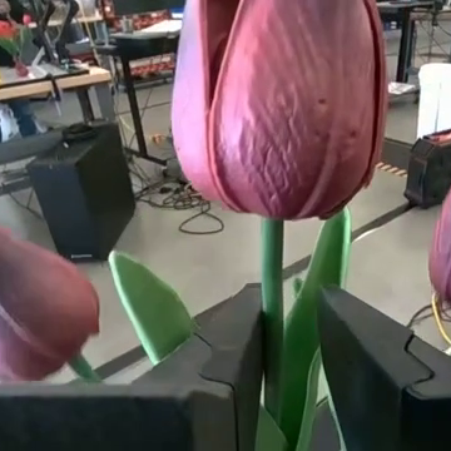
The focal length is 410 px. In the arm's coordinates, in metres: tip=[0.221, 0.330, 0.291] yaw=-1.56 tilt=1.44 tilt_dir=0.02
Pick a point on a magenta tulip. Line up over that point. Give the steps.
Magenta tulip: at (279, 100)
Spot straight below the gripper: (293, 299)
Error right in the image ≈ -0.001 m
Error up in the image ≈ -0.008 m (as if seen from straight overhead; perspective puts the point's pixel above the landing spot)
Image right, in the arm's axes = (cos(yaw), sin(yaw)) = (cos(-1.56), sin(-1.56)) = (0.011, -1.000)
Image up, in the arm's axes = (-sin(yaw), cos(yaw)) = (1.000, 0.011)
Move = error right * image right + error up * image up = -0.001 * (0.011, -1.000) + (-0.008) * (1.000, 0.011) = (-0.008, 0.001) m
Goal = tip + move = (0.221, 0.330) + (-0.008, 0.001) = (0.213, 0.331) m
Length of the move = sqrt((-0.008)^2 + 0.001^2) = 0.008 m
Lined up before the move (within 0.02 m)? 0.008 < 0.02, so yes
